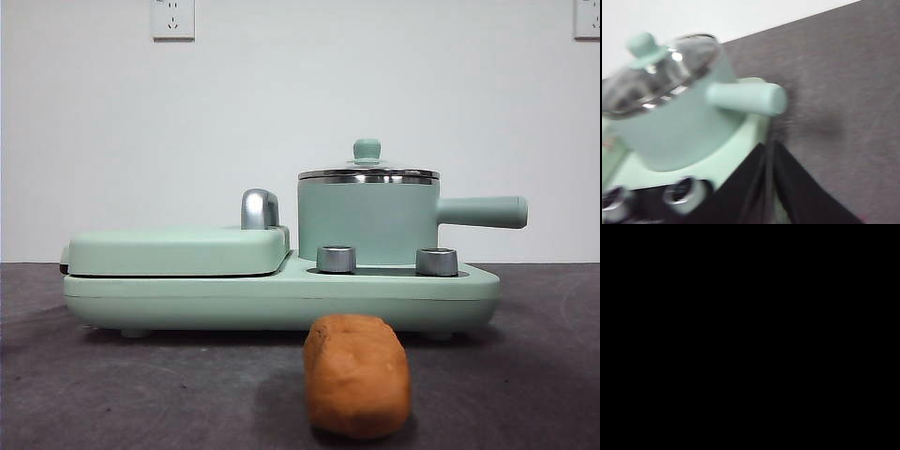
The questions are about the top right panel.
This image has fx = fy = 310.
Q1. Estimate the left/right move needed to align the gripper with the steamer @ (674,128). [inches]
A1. left by 3.7 in

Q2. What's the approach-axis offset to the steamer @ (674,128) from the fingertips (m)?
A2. approximately 0.176 m

